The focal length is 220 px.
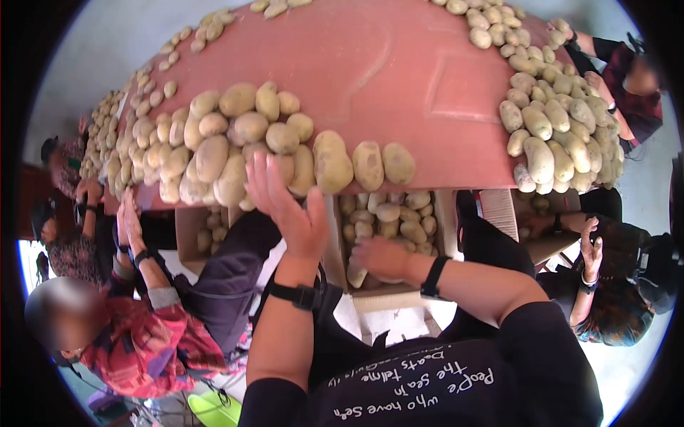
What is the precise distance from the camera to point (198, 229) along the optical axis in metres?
0.694

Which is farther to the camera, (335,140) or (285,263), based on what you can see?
(335,140)

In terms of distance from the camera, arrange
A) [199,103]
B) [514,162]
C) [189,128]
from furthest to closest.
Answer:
[514,162] → [189,128] → [199,103]

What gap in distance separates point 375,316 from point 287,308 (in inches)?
23.29

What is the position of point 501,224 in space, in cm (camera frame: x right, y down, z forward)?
(45.4, 4.8, 55.9)

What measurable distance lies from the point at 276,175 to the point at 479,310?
0.357 meters

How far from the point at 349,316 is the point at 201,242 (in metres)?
0.642

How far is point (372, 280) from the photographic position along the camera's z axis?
0.541 metres

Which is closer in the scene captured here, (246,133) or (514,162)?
(246,133)

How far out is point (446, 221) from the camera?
1.804 ft

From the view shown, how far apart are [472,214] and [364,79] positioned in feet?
1.985

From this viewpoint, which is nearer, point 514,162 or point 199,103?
point 199,103

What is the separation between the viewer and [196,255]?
2.141 feet

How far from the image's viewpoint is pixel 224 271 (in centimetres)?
48.3

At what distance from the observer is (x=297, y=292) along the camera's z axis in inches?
11.53

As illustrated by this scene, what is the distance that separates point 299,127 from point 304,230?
19.6 centimetres

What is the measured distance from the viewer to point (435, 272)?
0.342 meters

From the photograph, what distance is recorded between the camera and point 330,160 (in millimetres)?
346

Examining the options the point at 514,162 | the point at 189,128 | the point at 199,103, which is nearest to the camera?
the point at 199,103

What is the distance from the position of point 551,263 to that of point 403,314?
785mm

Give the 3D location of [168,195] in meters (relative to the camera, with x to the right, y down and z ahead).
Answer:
(-0.425, -0.030, 0.370)

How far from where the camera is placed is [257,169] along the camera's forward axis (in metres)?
0.247

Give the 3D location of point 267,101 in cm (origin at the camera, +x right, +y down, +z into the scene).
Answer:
(-15.7, -19.7, 34.5)
